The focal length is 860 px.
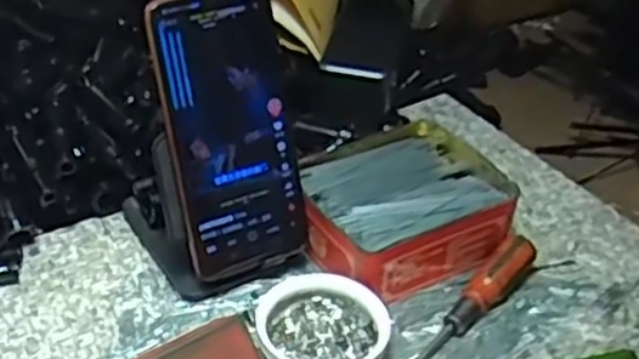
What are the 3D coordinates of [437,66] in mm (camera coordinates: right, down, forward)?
(106, -104, 810)

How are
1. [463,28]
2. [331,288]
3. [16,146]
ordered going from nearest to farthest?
[331,288]
[16,146]
[463,28]

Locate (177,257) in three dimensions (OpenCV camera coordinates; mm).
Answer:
(-88, 49, 525)

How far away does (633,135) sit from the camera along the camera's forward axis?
74.3 centimetres

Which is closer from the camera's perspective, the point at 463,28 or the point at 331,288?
the point at 331,288

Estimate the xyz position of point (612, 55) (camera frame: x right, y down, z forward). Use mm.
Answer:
(272, -116, 852)

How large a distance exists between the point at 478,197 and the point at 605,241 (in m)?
0.10

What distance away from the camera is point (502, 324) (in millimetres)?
528

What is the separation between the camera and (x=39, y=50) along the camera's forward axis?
622mm

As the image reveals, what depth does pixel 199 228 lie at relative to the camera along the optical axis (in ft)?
1.67

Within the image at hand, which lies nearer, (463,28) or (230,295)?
(230,295)

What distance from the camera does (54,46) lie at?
2.065ft

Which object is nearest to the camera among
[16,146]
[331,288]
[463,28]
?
[331,288]

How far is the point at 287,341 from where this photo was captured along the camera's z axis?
500mm

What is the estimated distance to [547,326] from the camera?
0.53 meters

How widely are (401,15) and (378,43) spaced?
0.102 feet

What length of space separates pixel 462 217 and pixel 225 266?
14.7cm

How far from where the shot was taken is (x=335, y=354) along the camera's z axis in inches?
19.22

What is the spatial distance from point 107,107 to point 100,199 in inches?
2.66

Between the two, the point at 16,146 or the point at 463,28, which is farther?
the point at 463,28

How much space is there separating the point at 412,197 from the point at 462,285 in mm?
64

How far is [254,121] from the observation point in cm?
51.6

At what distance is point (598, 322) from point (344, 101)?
9.46 inches
